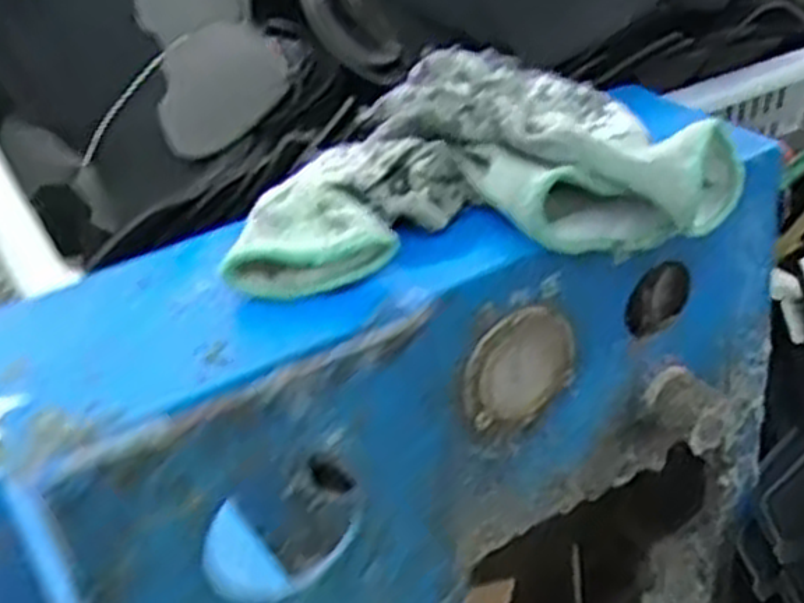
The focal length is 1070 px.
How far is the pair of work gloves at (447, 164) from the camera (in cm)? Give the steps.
Edges: (224, 255), (744, 183)
Physical size ≈ 23.9 cm
Apparent size = sqrt((744 - 224)^2 + (255 - 183)^2) = 525 px
Depth = focal length * physical size / apparent size = 1070 * 23.9 / 525 = 48.7 cm
